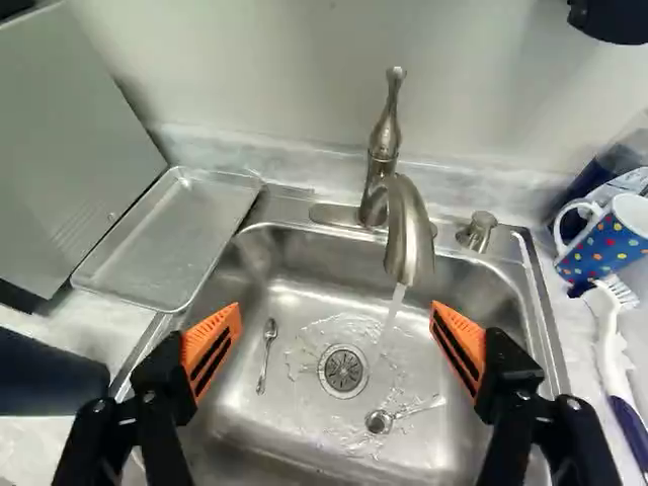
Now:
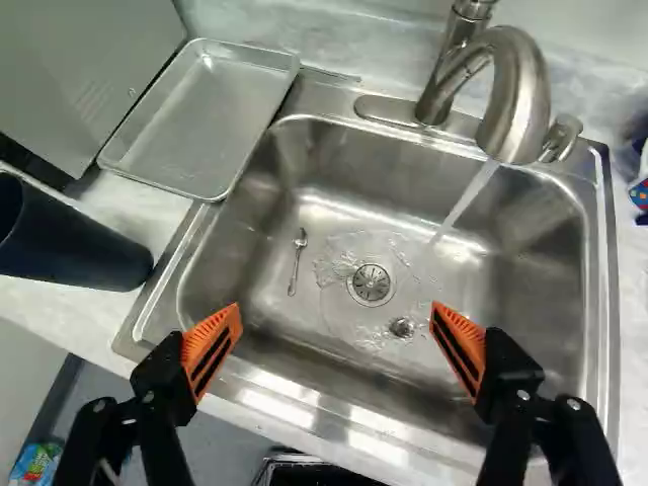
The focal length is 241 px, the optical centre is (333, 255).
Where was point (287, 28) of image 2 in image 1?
[250, 158]
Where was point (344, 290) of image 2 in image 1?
[316, 381]
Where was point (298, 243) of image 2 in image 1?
[268, 335]
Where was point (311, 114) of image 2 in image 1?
[271, 222]
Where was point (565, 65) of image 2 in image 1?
[472, 173]
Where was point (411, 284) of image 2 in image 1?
[384, 368]
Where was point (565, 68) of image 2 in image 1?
[473, 175]
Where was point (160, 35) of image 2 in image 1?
[142, 169]
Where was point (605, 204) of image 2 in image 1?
[536, 282]
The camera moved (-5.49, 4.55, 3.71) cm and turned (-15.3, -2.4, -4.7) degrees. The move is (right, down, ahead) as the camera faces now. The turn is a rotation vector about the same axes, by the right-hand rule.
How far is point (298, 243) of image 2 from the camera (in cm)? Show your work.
Same point in image 1: (268, 335)
Lens distortion: small
Corrected for the turn = (268, 335) rotated by (15.3, 2.4, 4.7) degrees = (278, 263)
Parallax in x = 278 - 298 = -20 px
Pixels from centre = 278 - 333 = -55 px
Depth = (focal length · move right - pixels from centre · move ahead) / parallax = (241 · (-5.49) - (-55) · 3.71) / (-20) = (-1323.09 - (-204.05)) / (-20) = -1119.04 / (-20) = 56.0 cm
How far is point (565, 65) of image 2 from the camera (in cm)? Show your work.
Same point in image 1: (472, 173)
Lens distortion: too large to triangulate
Depth ≈ 34.5 cm
